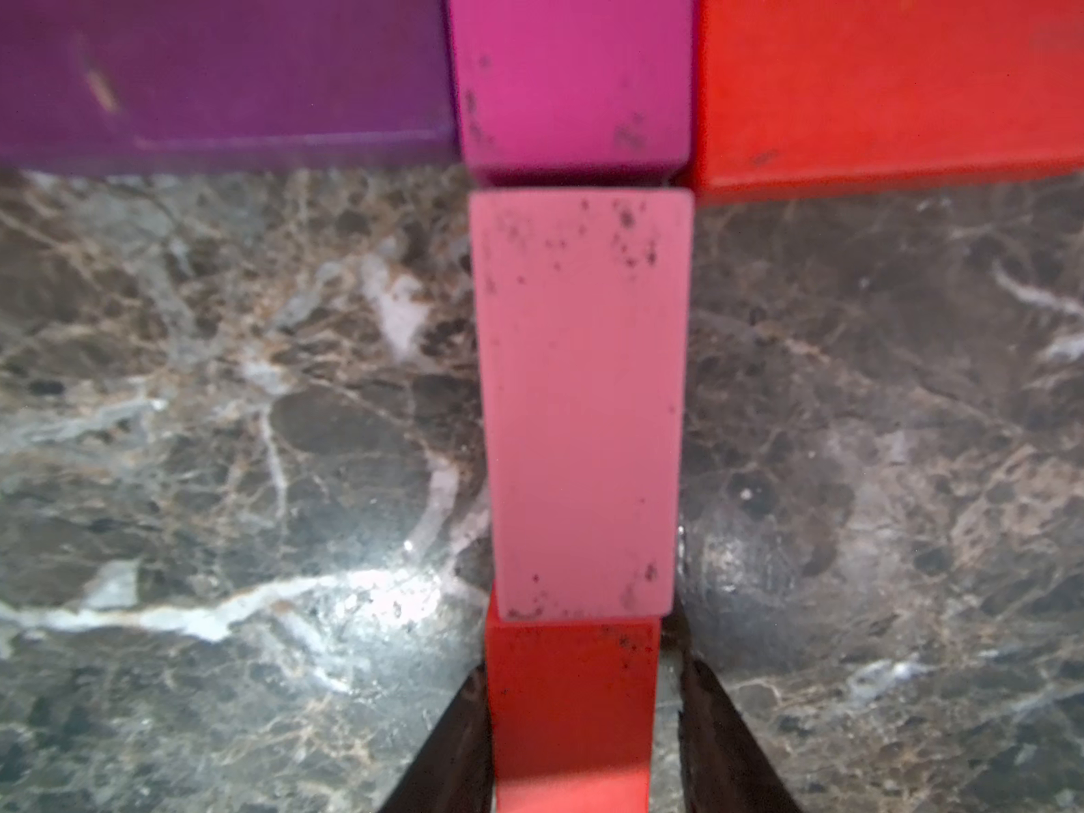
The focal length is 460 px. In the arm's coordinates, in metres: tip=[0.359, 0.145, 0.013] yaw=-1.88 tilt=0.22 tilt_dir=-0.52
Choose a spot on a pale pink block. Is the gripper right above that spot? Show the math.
Pale pink block: pixel (580, 254)
Spot straight below the gripper: (589, 683)
Error right in the image ≈ -0.002 m
Error up in the image ≈ 0.077 m
Image right, in the arm's axes = (cos(yaw), sin(yaw)) = (cos(-1.88), sin(-1.88)) = (-0.304, -0.953)
Image up, in the arm's axes = (-sin(yaw), cos(yaw)) = (0.953, -0.304)
Move = error right × image right + error up × image up = -0.002 × (-0.304, -0.953) + 0.077 × (0.953, -0.304) = (0.074, -0.022) m
New position = tip + move = (0.359, 0.145) + (0.074, -0.022) = (0.433, 0.123) m
Length of the move = √(0.074² + (-0.022)²) = 0.077 m
Lined up (within 0.02 m)? 0.077 ≥ 0.02, so no
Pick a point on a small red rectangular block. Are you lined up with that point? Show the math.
Small red rectangular block: pixel (571, 675)
Spot straight below the gripper: (589, 683)
Error right in the image ≈ -0.003 m
Error up in the image ≈ 0.014 m
Image right, in the arm's axes = (cos(yaw), sin(yaw)) = (cos(-1.88), sin(-1.88)) = (-0.304, -0.953)
Image up, in the arm's axes = (-sin(yaw), cos(yaw)) = (0.953, -0.304)
Move = error right × image right + error up × image up = -0.003 × (-0.304, -0.953) + 0.014 × (0.953, -0.304) = (0.014, -0.001) m
New position = tip + move = (0.359, 0.145) + (0.014, -0.001) = (0.373, 0.144) m
Length of the move = √(0.014² + (-0.001)²) = 0.014 m
Lined up (within 0.02 m)? 0.014 < 0.02, so yes
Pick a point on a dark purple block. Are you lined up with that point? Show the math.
Dark purple block: pixel (75, 87)
Spot straight below the gripper: (589, 683)
Error right in the image ≈ -0.060 m
Error up in the image ≈ 0.094 m
Image right, in the arm's axes = (cos(yaw), sin(yaw)) = (cos(-1.88), sin(-1.88)) = (-0.304, -0.953)
Image up, in the arm's axes = (-sin(yaw), cos(yaw)) = (0.953, -0.304)
Move = error right × image right + error up × image up = -0.060 × (-0.304, -0.953) + 0.094 × (0.953, -0.304) = (0.108, 0.029) m
New position = tip + move = (0.359, 0.145) + (0.108, 0.029) = (0.467, 0.174) m
Length of the move = √(0.108² + 0.029²) = 0.112 m
Lined up (within 0.02 m)? 0.112 ≥ 0.02, so no
